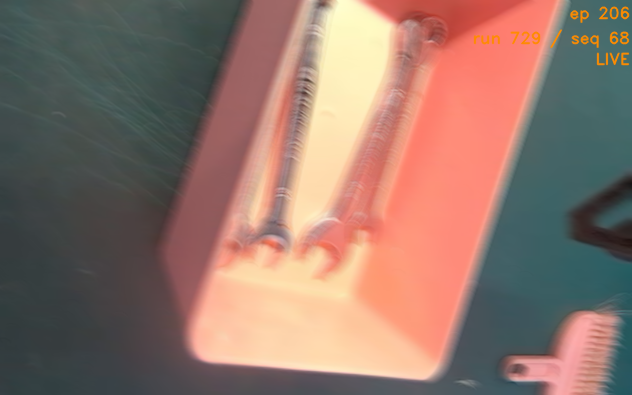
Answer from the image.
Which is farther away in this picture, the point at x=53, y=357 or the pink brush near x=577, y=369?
pink brush near x=577, y=369
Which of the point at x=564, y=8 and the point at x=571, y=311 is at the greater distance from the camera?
point at x=571, y=311
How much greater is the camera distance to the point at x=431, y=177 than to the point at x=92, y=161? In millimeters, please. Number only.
69
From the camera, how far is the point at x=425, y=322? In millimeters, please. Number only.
297
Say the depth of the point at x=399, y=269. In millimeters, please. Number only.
320
